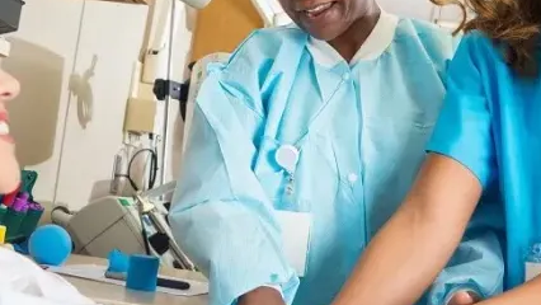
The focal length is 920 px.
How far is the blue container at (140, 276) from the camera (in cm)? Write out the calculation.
Opposite edges: (143, 254), (143, 292)
Physical span ~ 7.2 cm
Span in the image = 292 - 254 = 38 px
Distance from the camera = focal length * physical span / span in the image = 920 * 7.2 / 38 = 174.3 cm
